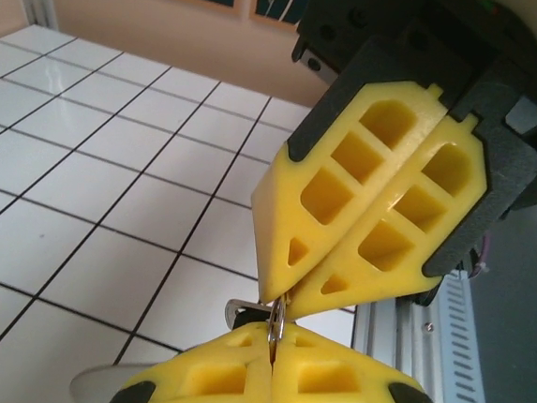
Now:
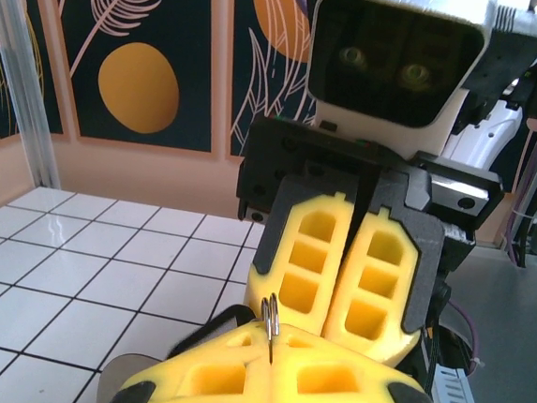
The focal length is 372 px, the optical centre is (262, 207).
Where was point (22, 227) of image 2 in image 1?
[15, 67]
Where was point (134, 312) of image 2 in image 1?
[137, 173]
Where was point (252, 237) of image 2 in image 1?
[271, 113]
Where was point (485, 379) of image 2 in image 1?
[486, 283]
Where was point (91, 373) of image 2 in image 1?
[91, 226]
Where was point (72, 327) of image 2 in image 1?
[72, 179]
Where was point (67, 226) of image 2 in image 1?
[65, 73]
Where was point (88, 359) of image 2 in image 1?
[88, 212]
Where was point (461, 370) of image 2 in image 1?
[465, 272]
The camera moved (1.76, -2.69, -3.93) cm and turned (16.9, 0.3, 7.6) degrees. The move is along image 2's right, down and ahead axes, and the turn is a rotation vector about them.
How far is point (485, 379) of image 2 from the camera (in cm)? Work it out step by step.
Match in image 1: (486, 283)
Lens distortion: small
Without the rotation = (486, 283) rotated by (-16.9, -0.3, -7.6) degrees = (522, 372)
Parallax in x = 522 − 485 = 37 px
Pixels from centre = 522 − 262 = 260 px
Depth = (focal length × move right − pixels from centre × move ahead) ÷ parallax = (372 × 1.76 − 260 × (-3.93)) ÷ 37 = (654.72 − (-1021.8)) ÷ 37 = 1676.52 ÷ 37 = 45.3 cm
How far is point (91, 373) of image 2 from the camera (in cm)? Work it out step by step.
Match in image 1: (91, 226)
Lens distortion: small
Without the rotation = (91, 226) rotated by (-16.9, -0.3, -7.6) degrees = (88, 366)
Parallax in y = 366 − 373 = -7 px, too small to triangulate
Depth by eye ≈ 42.2 cm
